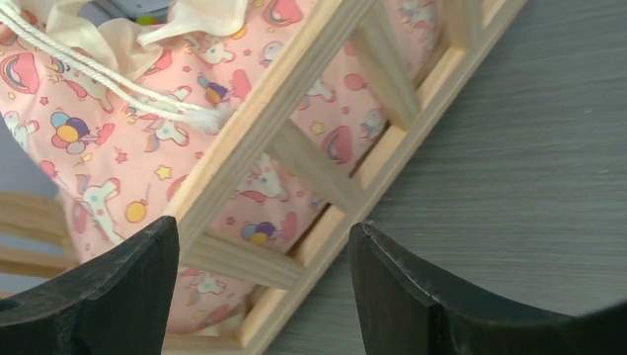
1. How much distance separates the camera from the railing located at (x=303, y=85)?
251 mm.
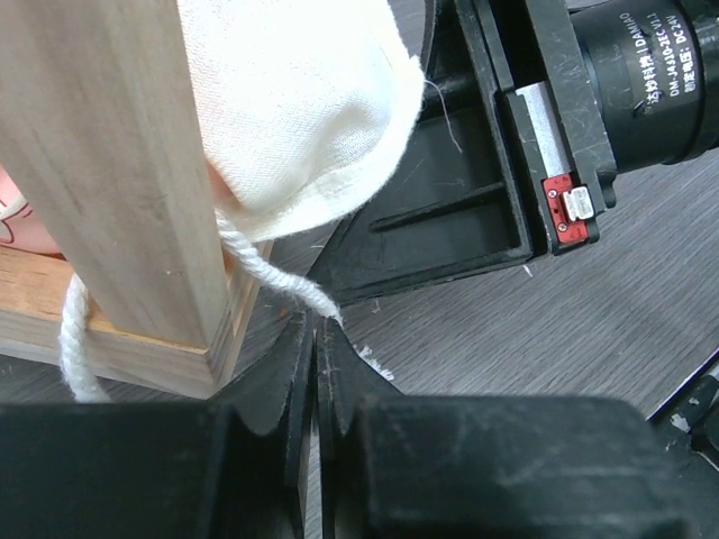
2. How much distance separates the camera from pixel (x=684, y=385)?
270 mm.
